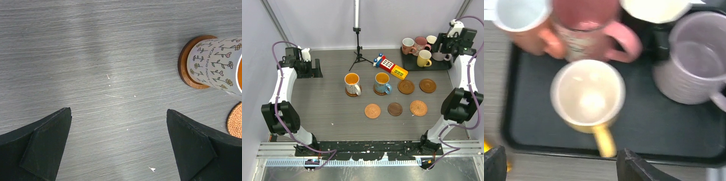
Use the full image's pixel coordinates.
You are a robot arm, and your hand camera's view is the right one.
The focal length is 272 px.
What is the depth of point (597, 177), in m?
0.393
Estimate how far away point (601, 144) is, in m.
0.310
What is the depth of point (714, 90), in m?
0.348
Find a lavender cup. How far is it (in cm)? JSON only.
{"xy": [702, 58], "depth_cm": 40.1}
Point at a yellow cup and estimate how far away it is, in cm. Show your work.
Position in the image: (589, 98)
Endpoints: (551, 100), (619, 111)
Apparent size = sqrt((619 - 551)^2 + (111 - 100)^2) = 69 px
Physical size: about 7.9 cm
Distance = focal length * physical size / apparent size = 272 * 7.9 / 69 = 31.1 cm
